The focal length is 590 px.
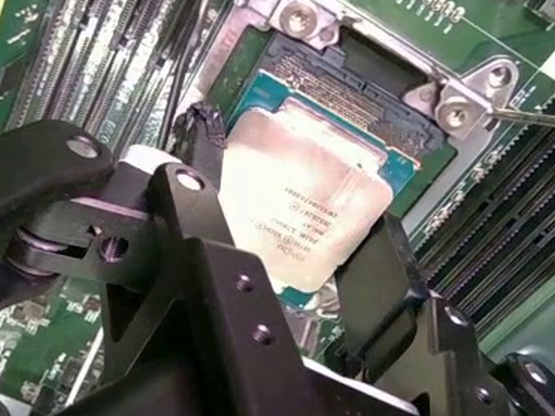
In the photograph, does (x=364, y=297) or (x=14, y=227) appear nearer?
(x=14, y=227)

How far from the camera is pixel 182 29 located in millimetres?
147

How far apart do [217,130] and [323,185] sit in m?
0.028

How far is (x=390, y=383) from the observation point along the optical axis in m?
0.111

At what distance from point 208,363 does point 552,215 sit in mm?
132

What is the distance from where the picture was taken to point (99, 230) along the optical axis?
100mm

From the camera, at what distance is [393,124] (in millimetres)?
156

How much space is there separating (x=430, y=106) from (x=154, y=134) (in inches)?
2.88

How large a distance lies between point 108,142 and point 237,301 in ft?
0.318

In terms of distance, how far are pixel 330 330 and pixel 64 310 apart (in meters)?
0.090

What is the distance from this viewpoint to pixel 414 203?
0.171 metres

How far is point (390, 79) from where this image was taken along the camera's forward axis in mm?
154

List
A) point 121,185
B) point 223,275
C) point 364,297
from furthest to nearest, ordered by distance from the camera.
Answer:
point 364,297
point 121,185
point 223,275

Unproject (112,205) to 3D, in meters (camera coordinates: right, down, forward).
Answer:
(-0.029, -0.001, 0.102)

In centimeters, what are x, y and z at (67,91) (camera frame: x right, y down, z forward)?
(-5.5, -3.0, 15.3)

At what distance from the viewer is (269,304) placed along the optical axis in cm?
8.3

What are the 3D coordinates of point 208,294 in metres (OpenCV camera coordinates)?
(-0.009, 0.012, 0.078)

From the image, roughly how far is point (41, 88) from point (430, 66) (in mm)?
98

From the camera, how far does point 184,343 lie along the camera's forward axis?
8.2 centimetres

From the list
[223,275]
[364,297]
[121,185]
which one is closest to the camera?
[223,275]

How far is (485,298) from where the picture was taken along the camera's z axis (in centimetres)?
18.6

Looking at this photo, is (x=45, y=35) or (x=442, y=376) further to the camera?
(x=45, y=35)

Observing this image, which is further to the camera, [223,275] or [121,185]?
[121,185]
